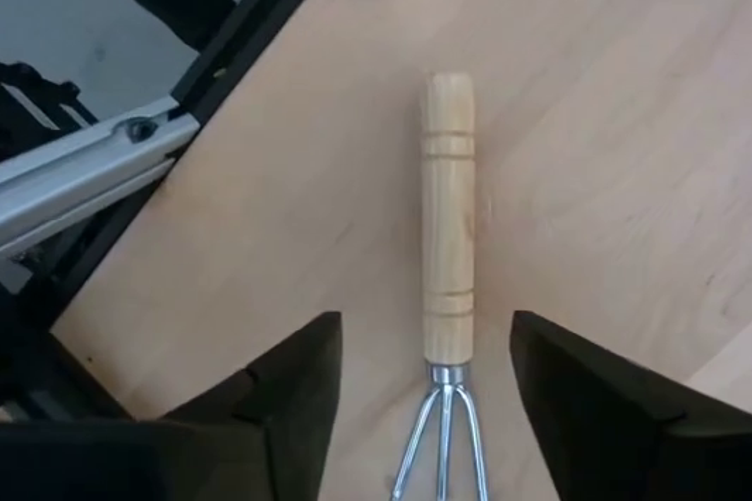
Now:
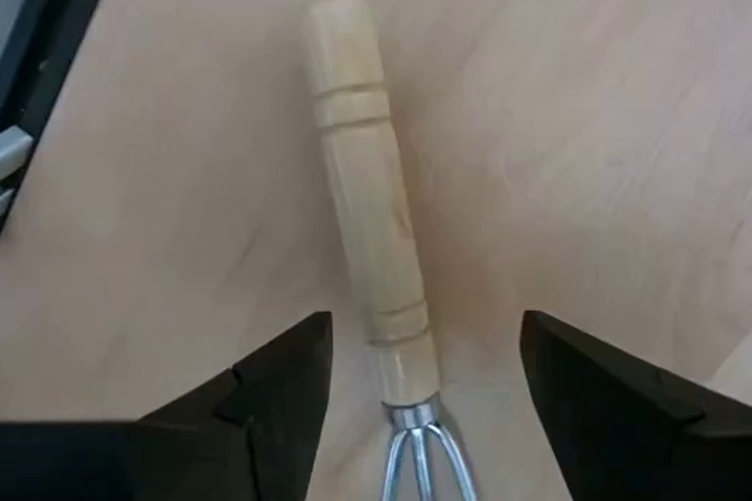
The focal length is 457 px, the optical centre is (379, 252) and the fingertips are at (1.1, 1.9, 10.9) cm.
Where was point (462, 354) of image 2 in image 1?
[493, 336]
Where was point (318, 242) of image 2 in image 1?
[398, 236]
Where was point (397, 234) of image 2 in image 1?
[463, 239]
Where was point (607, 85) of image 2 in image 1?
[630, 160]
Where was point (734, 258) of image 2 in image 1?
[704, 302]
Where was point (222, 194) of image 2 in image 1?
[331, 190]
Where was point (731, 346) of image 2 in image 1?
[696, 366]
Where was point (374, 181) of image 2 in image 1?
[455, 198]
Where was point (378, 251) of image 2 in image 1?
[447, 248]
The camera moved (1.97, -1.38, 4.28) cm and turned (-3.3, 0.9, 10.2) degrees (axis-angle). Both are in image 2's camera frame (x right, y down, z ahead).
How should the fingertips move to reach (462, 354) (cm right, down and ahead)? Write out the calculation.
In image 1: (493, 336)
Lens distortion: small
With the camera's turn undone = (493, 336) rotated by (3.3, -0.9, -10.2) degrees = (495, 288)
Disparity in y = 288 − 354 = -66 px
Pixels from centre = 288 − 252 = 36 px
Depth = (focal length × move down − pixels from centre × move ahead) ÷ disparity = (457 × (-1.38) − 36 × 4.28) ÷ (-66) = (-630.66 − 154.08) ÷ (-66) = -784.74 ÷ (-66) = 11.9 cm
Right of the camera = (x − centre x) × depth ÷ focal length = (462 − 379) × 11.9 ÷ 457 = 2.2 cm
Down from the camera = (y − centre y) × depth ÷ focal length = (354 − 252) × 11.9 ÷ 457 = 2.7 cm
Offset = (right, down, depth) − fingertips = (2.2, 2.7, 11.9) − (1.1, 1.9, 10.9) = (1.1, 0.8, 1.0) cm
Between the fingers? maybe
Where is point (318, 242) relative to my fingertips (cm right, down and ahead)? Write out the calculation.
In image 1: (398, 236)
Lens distortion: small
With the camera's turn undone = (398, 236) rotated by (3.3, -0.9, -10.2) degrees = (385, 207)
Disparity in x = 385 − 318 = 67 px
Pixels from centre = 385 − 379 = 6 px
Depth = (focal length × move right − pixels from centre × move ahead) ÷ disparity = (457 × 1.97 − 6 × 4.28) ÷ 67 = (900.29 − 25.68) ÷ 67 = 874.61 ÷ 67 = 13.1 cm
Right of the camera = (x − centre x) × depth ÷ focal length = (318 − 379) × 13.1 ÷ 457 = -1.7 cm
Down from the camera = (y − centre y) × depth ÷ focal length = (242 − 252) × 13.1 ÷ 457 = -0.3 cm
Offset = (right, down, depth) − fingertips = (-1.7, -0.3, 13.1) − (1.1, 1.9, 10.9) = (-2.8, -2.2, 2.2) cm
Between the fingers? no
